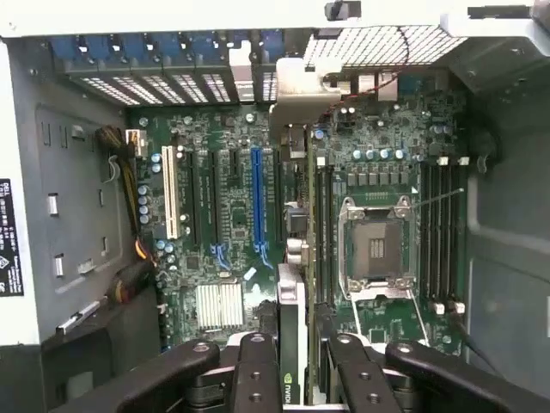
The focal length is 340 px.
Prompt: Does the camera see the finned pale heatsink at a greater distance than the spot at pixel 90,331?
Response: Yes

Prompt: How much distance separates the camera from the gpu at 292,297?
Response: 14.0 cm

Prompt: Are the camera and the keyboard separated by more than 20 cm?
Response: No keyboard in view

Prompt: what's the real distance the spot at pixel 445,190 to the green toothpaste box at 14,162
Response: Not found

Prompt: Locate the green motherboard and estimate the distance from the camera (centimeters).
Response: 215,223, 33.2 cm

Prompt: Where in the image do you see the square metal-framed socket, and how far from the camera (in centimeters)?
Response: 375,249, 33.9 cm

